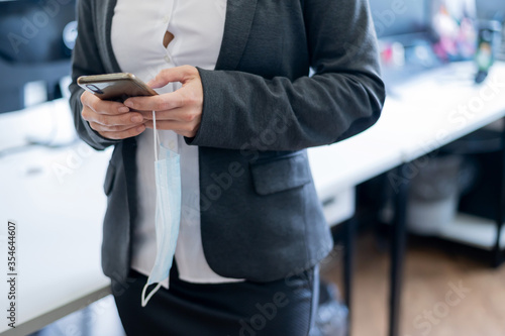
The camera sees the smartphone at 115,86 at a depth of 38.8 inches.
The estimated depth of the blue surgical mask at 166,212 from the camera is 43.1 inches.
